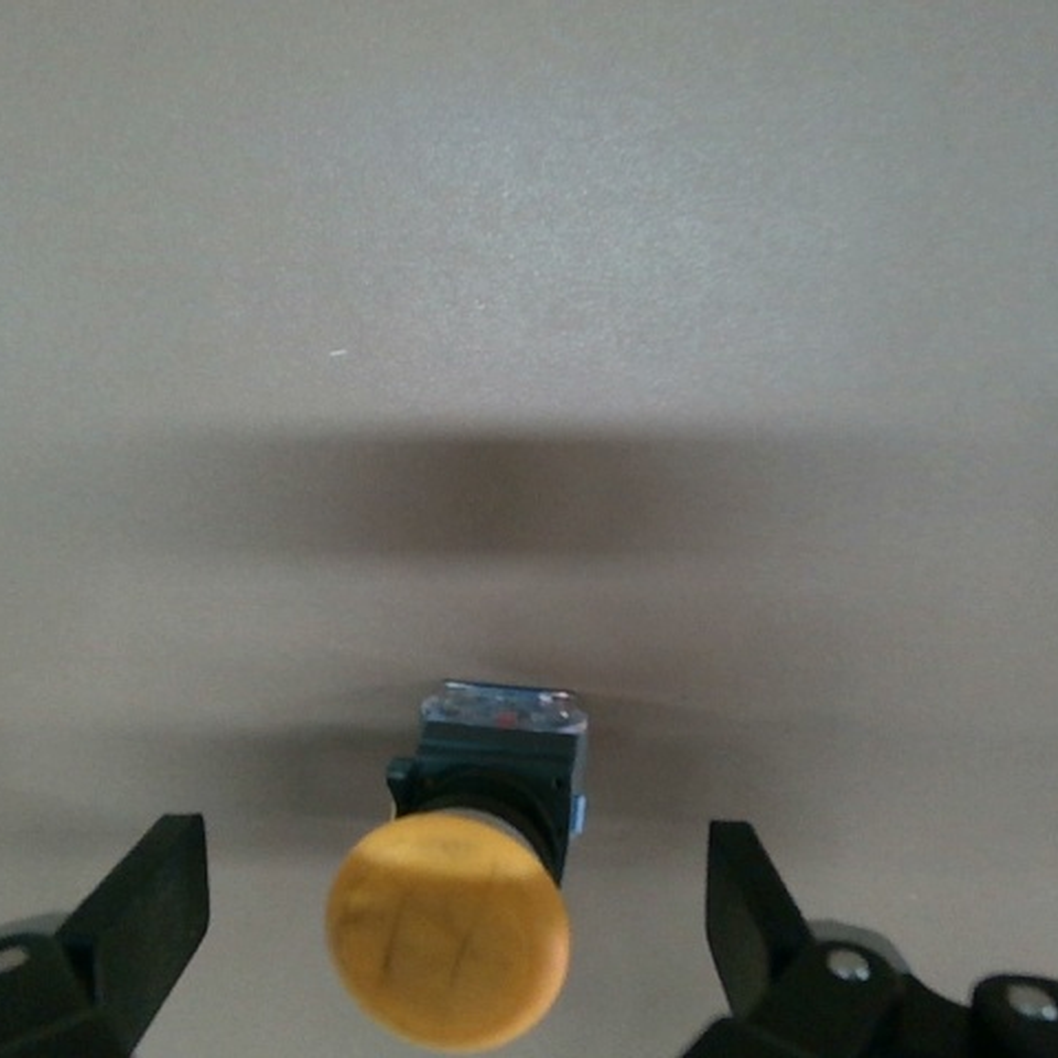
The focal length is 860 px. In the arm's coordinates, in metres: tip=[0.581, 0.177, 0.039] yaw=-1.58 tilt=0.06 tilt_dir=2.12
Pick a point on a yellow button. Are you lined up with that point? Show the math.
Yellow button: at (448, 926)
Spot straight below the gripper: (465, 842)
Error right in the picture ≈ 0.001 m
Error up in the picture ≈ 0.005 m (as if seen from straight overhead; perspective puts the point's pixel below the landing spot)
Picture right, in the arm's axes = (cos(yaw), sin(yaw)) = (cos(-1.58), sin(-1.58)) = (-0.009, -1.000)
Picture up, in the arm's axes = (-sin(yaw), cos(yaw)) = (1.000, -0.009)
Move = error right × picture right + error up × picture up = 0.001 × (-0.009, -1.000) + 0.005 × (1.000, -0.009) = (0.005, -0.001) m
Goal = tip + move = (0.581, 0.177) + (0.005, -0.001) = (0.586, 0.176) m
Length of the move = √(0.005² + (-0.001)²) = 0.005 m
Lined up (within 0.02 m)? 0.005 < 0.02, so yes
